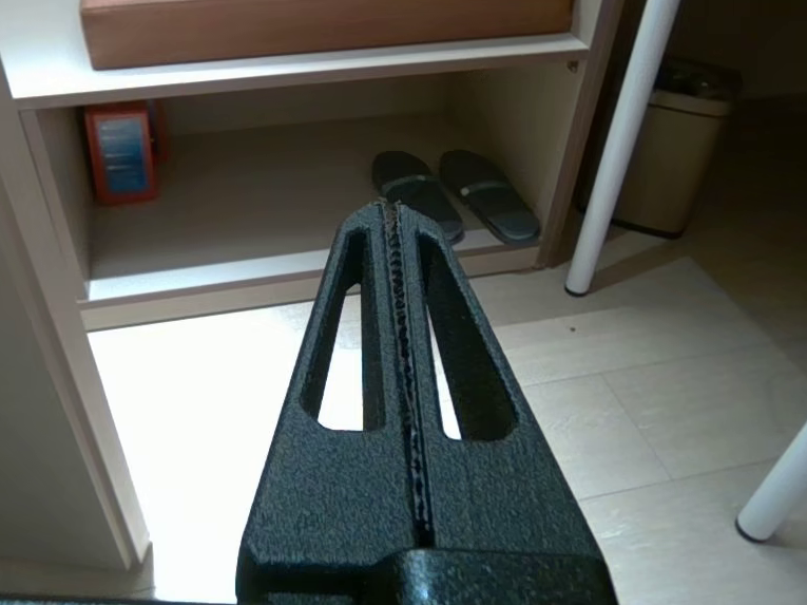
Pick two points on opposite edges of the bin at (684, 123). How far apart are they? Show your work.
True size ≈ 33.0 cm
Endpoints: (648, 233), (704, 64)
Size in pixels = √((704 - 648)² + (233 - 64)²) = 178 px
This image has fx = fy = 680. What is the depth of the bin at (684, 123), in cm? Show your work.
Depth = focal length × true size / size in pixels = 680 × 33.0 / 178 = 126.1 cm
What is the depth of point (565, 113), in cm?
108.7
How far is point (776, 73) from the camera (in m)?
1.84
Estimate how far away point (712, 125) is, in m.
1.20
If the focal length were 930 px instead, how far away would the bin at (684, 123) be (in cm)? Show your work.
Depth = focal length × true size / size in pixels = 930 × 33.0 / 178 = 172.4 cm
